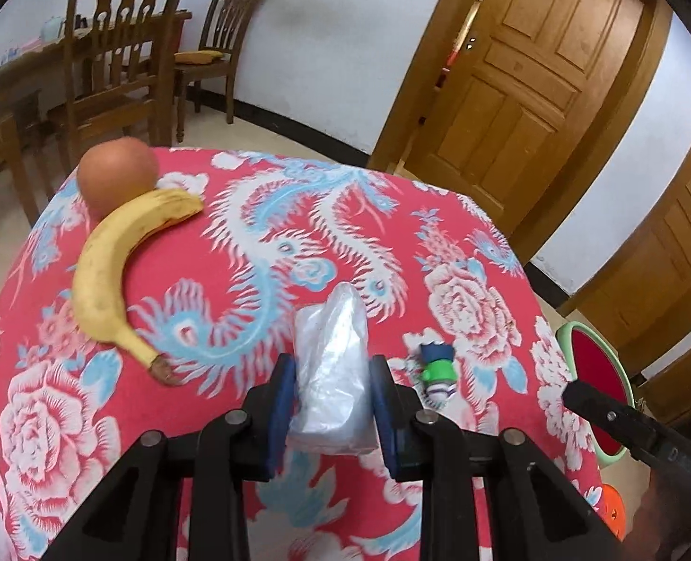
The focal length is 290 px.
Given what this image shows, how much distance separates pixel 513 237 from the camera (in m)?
1.432

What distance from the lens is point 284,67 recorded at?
1.279 m

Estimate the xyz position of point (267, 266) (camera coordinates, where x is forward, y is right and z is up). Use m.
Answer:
(0.217, -0.059, 0.011)

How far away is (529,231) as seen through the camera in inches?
49.60

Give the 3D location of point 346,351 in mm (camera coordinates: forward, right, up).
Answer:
(111, 1, -28)

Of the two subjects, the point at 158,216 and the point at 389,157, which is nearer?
the point at 158,216

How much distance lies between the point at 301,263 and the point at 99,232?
15.9cm

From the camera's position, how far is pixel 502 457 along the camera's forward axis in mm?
58

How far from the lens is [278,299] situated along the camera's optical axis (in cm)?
20.1

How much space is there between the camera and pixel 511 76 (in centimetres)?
104.4

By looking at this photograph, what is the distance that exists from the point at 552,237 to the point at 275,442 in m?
1.544

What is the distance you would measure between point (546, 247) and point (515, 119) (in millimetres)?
686

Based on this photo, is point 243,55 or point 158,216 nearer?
point 158,216

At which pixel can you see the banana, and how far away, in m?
(111,268), 0.140 m

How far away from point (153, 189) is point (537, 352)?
0.403 meters

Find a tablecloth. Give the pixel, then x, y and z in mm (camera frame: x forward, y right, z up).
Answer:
(225, 240), at (219, -96, 33)

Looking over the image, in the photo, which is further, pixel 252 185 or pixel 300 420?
pixel 252 185

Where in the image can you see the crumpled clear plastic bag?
(331, 372)

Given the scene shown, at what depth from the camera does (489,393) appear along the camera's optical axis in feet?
0.670

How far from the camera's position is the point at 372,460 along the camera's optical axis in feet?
0.488
